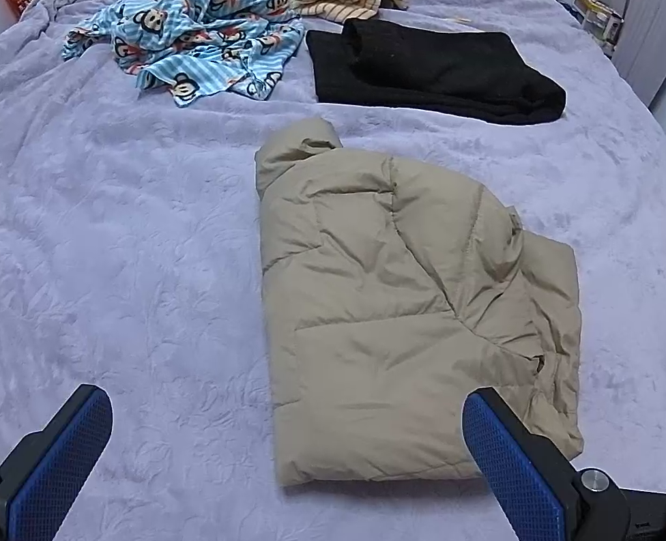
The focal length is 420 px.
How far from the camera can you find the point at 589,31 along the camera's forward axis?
4.819 ft

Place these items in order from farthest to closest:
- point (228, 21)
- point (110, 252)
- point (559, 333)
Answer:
point (228, 21) → point (110, 252) → point (559, 333)

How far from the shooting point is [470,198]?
1.235ft

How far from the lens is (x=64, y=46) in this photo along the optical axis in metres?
0.710

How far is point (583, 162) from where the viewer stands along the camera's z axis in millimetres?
667

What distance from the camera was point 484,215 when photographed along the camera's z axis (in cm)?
37.3

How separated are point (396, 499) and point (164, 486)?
0.727 ft

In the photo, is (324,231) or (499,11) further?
(499,11)

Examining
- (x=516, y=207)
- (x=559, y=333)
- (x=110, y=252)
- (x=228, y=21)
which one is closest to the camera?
(x=559, y=333)

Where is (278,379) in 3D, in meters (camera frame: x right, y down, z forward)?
(-0.046, 0.095, 0.356)

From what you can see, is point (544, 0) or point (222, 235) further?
point (544, 0)

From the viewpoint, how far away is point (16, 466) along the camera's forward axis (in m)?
0.067

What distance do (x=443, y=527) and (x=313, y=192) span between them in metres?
0.355

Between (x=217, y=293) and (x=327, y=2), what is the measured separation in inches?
30.71

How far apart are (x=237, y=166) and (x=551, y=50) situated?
934mm

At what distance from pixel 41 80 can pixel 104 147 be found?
12.90 inches

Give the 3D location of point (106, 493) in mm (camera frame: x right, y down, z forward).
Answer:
(-211, 217, 322)

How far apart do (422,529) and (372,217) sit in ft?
0.993

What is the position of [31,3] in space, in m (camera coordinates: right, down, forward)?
(-0.840, -0.785, 0.802)

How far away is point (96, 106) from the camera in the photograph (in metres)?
0.620

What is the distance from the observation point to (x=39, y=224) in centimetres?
47.6

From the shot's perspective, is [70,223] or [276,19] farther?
[276,19]

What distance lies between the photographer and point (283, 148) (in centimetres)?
44.2
